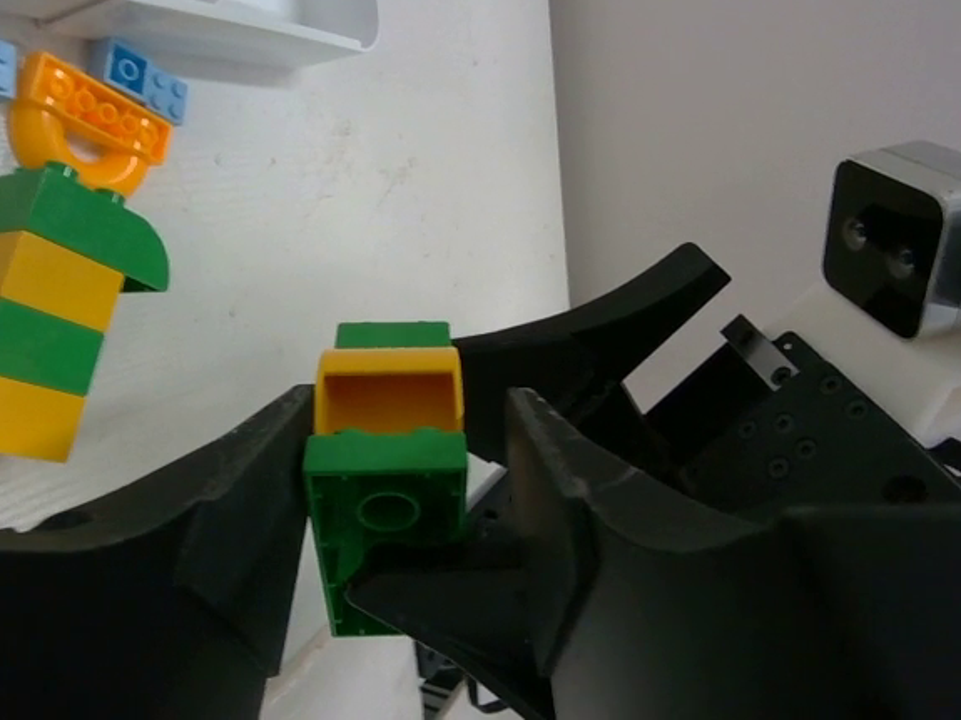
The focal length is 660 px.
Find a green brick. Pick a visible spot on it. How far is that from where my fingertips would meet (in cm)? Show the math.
Where the fingertips would meet: pixel (421, 399), depth ≈ 14.9 cm
Green brick: pixel (380, 486), depth ≈ 12.9 cm
Ahead = object depth − fingertip depth = 12.9 − 14.9 = -2.0 cm
Right of the fingertips ≈ -0.7 cm
Down from the fingertips ≈ 1.5 cm
Distance = √(ahead² + right² + down²) = √((-2.0)² + (-0.7)² + 1.5²) = 2.6 cm
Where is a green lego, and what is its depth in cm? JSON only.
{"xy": [45, 202], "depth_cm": 17.6}
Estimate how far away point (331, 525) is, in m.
0.136
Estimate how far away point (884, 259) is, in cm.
17.2
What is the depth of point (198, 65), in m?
0.257
